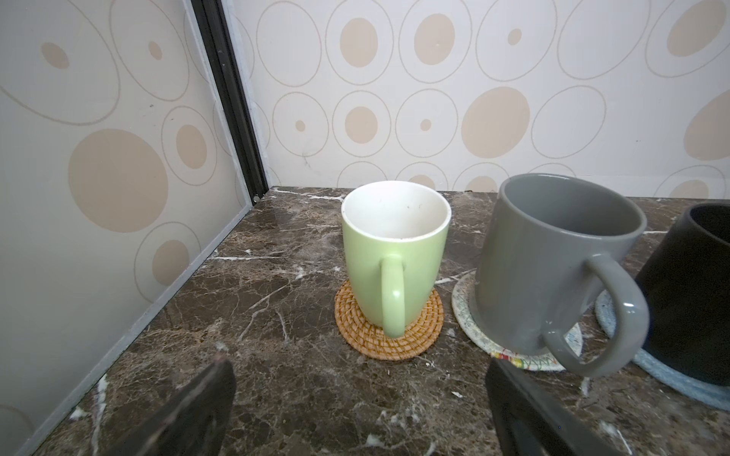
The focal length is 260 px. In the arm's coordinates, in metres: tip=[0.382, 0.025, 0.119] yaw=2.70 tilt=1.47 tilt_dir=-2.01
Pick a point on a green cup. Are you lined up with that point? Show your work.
Green cup: at (394, 253)
Spot straight below the gripper: below the picture
Error right in the picture: about 0.023 m
Error up in the picture: about 0.080 m
Picture right, in the arm's axes = (cos(yaw), sin(yaw)) = (cos(2.70), sin(2.70)) = (-0.904, 0.427)
Picture up, in the arm's axes = (-sin(yaw), cos(yaw)) = (-0.427, -0.904)
Move = error right * picture right + error up * picture up = 0.023 * (-0.904, 0.427) + 0.080 * (-0.427, -0.904) = (-0.055, -0.062) m
Goal = tip + move = (0.382, 0.025) + (-0.055, -0.062) = (0.327, -0.037) m
Length of the move = sqrt((-0.055)^2 + (-0.062)^2) = 0.083 m
Lined up (within 0.02 m)? 0.083 >= 0.02, so no
